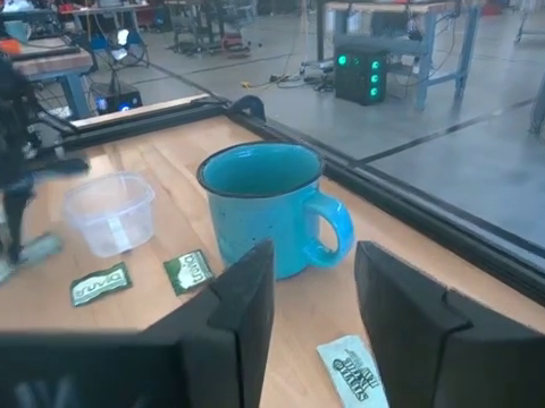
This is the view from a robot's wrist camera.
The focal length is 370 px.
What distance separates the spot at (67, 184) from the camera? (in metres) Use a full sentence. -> The distance between the lens and the spot at (67, 184) is 0.55 meters.
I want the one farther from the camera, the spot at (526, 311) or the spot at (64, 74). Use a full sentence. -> Between the spot at (526, 311) and the spot at (64, 74), the object deeper in the scene is the spot at (64, 74).
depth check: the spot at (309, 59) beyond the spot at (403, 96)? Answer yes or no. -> yes
